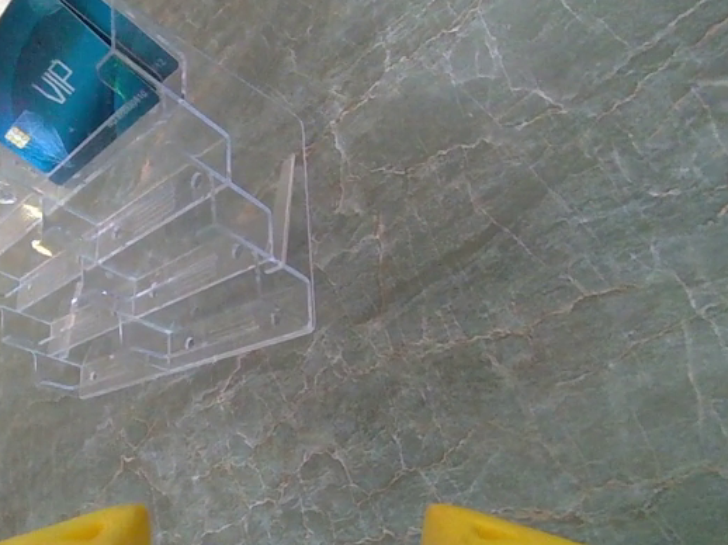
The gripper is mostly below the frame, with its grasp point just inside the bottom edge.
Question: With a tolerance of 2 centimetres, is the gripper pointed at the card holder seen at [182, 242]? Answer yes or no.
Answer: No.

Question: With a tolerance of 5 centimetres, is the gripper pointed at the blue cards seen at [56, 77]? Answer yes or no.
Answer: No.

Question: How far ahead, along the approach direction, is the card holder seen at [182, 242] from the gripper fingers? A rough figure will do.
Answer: 7 inches.

